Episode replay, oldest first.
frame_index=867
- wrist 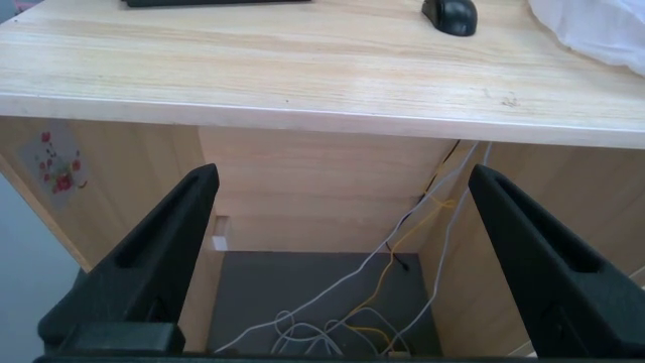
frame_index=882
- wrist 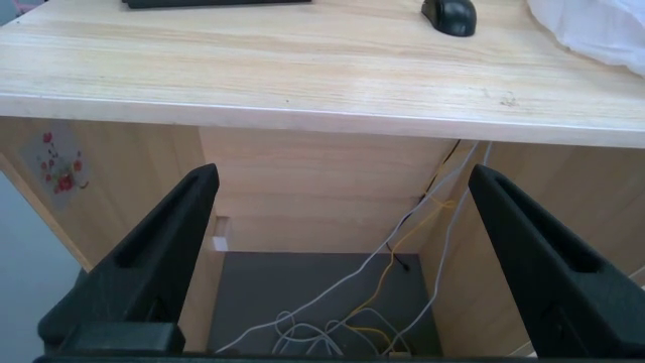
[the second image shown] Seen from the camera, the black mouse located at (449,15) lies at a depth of 0.383 meters.
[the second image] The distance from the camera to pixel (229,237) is 1.092 meters.
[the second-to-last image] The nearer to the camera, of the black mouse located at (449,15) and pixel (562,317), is pixel (562,317).
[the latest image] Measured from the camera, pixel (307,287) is 1.128 meters away.
